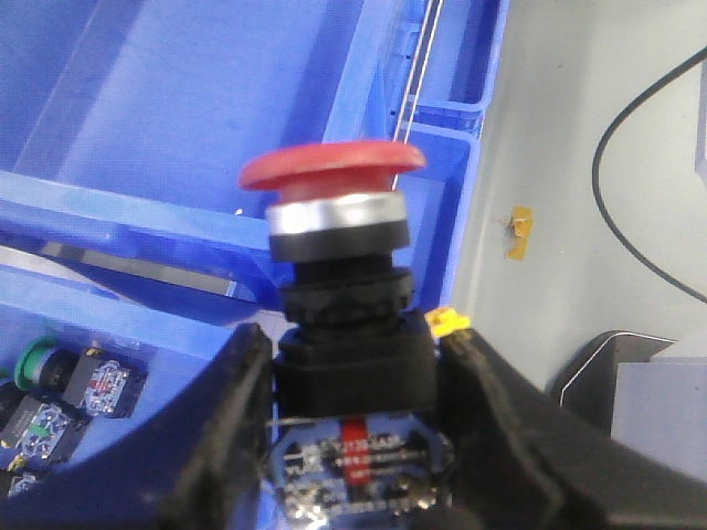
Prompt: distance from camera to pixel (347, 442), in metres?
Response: 0.107 m

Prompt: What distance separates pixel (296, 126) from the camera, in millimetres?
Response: 473 mm

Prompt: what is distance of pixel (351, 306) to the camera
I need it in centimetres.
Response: 10.7 cm

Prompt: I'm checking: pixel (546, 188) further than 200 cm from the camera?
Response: no

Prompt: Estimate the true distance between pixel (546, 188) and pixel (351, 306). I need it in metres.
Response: 1.271 m

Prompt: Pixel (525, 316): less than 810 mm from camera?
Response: no

